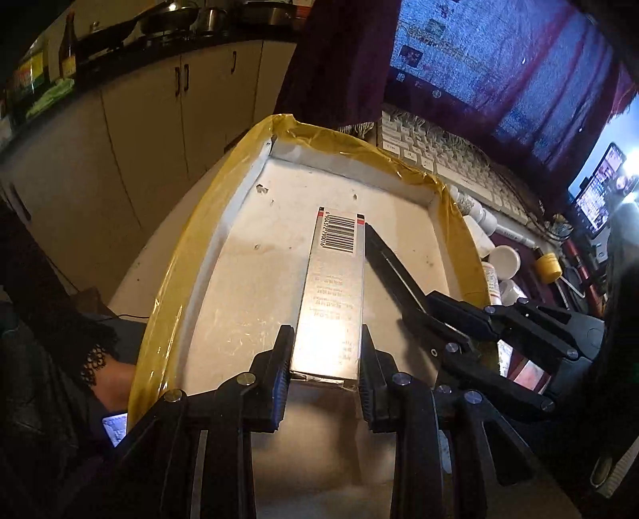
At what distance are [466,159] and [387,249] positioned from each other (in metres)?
0.258

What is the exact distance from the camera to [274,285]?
0.148 metres

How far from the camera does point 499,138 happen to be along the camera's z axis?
0.918ft

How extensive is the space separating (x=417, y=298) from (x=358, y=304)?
2.59 inches

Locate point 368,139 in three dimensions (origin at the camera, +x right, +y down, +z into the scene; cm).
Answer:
(5.7, -15.3, 25.7)

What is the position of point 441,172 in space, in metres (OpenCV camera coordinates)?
(0.151, -0.121, 0.260)

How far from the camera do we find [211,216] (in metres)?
0.121

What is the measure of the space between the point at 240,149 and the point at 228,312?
0.106 metres

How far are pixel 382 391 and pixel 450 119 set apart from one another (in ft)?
1.193

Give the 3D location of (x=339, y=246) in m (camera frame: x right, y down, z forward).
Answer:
(0.009, -0.011, 0.119)

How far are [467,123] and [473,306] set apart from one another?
12.38 inches

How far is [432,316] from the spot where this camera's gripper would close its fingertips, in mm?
68

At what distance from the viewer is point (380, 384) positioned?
0.077 m

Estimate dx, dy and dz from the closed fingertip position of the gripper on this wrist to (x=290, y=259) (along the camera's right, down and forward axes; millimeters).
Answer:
(-19, -41, 30)

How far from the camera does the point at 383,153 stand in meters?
0.204

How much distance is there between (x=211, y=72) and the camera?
2.446 ft

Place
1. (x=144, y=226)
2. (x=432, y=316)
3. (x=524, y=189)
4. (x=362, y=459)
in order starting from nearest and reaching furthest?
(x=362, y=459)
(x=432, y=316)
(x=524, y=189)
(x=144, y=226)

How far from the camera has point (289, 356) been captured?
0.094 m

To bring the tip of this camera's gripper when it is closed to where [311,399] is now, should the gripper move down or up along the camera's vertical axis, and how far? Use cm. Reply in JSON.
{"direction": "down", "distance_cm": 3.4}

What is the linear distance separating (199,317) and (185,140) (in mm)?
1101

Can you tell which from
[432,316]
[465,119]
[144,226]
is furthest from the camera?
[144,226]

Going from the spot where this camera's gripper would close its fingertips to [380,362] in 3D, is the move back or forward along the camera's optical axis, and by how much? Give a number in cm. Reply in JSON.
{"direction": "back", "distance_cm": 4.3}

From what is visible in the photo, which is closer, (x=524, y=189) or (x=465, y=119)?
(x=465, y=119)

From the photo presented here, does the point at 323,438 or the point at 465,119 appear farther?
the point at 465,119

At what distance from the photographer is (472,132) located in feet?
0.927

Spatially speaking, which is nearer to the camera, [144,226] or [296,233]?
[296,233]

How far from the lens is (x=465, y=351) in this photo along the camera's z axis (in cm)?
10.6
